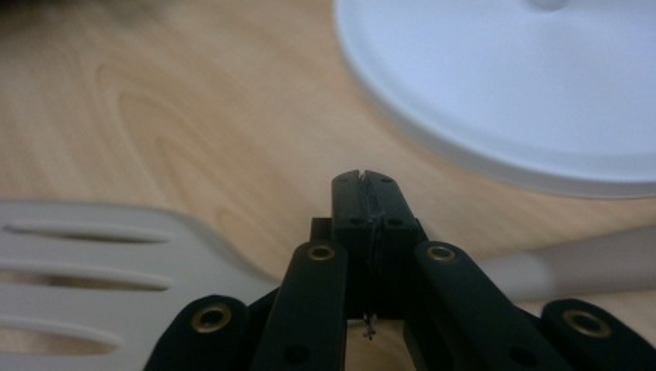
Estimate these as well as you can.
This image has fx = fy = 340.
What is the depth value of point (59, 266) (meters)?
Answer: ~0.104 meters
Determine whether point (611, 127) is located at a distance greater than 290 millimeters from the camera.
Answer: no
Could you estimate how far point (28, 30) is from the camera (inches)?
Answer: ~7.9 inches
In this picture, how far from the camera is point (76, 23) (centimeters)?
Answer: ~20.0 centimeters
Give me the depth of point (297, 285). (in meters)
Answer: ~0.062 meters
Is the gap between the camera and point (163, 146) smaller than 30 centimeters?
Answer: yes
